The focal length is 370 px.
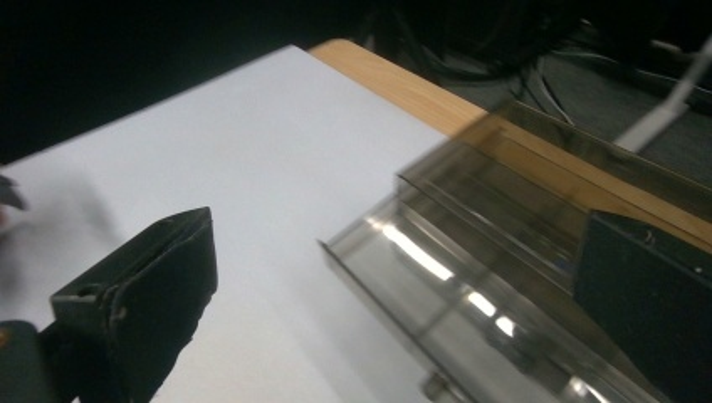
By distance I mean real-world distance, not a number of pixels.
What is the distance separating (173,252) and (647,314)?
3.55 inches

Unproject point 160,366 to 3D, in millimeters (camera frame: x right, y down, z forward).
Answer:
(-36, 31, 67)

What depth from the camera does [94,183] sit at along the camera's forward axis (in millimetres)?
409

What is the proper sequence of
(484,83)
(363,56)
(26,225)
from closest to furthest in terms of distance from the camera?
(26,225), (363,56), (484,83)

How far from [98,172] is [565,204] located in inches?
19.27

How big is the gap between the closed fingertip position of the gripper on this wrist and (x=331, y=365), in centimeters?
19.7

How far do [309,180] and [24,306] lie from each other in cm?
27.5

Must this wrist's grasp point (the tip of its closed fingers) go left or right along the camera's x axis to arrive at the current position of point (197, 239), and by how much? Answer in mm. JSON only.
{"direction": "left", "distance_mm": 43}

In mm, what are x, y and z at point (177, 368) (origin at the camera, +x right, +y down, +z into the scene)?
(-135, 127, 274)

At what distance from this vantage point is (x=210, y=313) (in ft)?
0.988

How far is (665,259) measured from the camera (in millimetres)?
65

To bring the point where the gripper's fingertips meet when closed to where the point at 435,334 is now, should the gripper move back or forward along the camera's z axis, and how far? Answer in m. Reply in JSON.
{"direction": "forward", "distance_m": 0.167}

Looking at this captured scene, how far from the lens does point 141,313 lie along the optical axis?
6.1 cm

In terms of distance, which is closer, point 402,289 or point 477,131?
point 477,131

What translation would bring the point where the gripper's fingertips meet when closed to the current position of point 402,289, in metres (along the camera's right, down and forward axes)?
(0.030, 0.067, 0.193)

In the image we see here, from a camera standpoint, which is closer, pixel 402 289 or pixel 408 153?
pixel 402 289

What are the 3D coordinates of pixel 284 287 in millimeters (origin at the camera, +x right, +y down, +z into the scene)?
(-61, 74, 312)

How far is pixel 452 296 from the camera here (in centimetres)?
28.8

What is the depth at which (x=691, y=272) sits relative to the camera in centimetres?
6.1

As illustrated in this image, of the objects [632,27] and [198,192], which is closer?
[198,192]

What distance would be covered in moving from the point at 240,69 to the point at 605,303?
0.574 meters

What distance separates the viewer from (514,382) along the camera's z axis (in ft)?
0.837

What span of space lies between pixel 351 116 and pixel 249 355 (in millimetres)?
300

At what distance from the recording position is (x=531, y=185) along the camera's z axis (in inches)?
12.58

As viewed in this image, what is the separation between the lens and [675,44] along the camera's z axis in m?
1.363

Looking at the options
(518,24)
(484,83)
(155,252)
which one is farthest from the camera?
(484,83)
